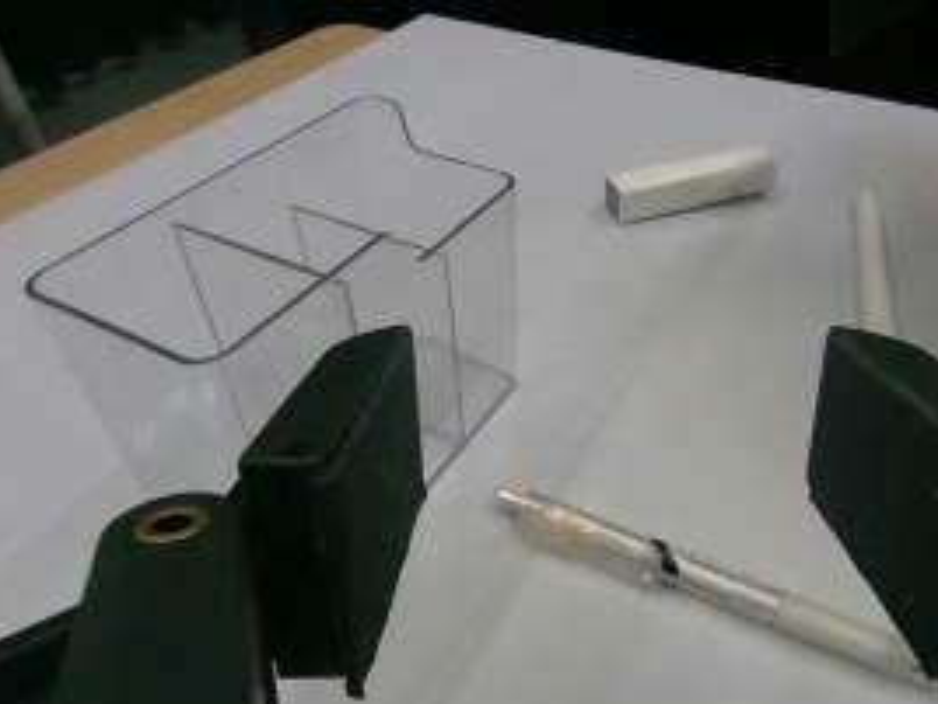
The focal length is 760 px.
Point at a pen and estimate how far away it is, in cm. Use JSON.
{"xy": [628, 555], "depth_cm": 24.1}
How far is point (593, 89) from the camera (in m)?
0.516
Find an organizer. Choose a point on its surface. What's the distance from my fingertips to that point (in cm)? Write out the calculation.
Where the fingertips would meet: pixel (631, 434), depth ≈ 11.2 cm
Organizer: pixel (337, 236), depth ≈ 23.9 cm
Forward = object depth − fingertip depth = 23.9 − 11.2 = 12.7 cm
Right of the fingertips ≈ -8.1 cm
Down from the fingertips ≈ -6.0 cm
Distance = √(forward² + right² + down²) = √(12.7² + (-8.1)² + (-6.0)²) = 16.2 cm
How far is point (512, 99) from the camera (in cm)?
50.2
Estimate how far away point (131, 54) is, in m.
2.204
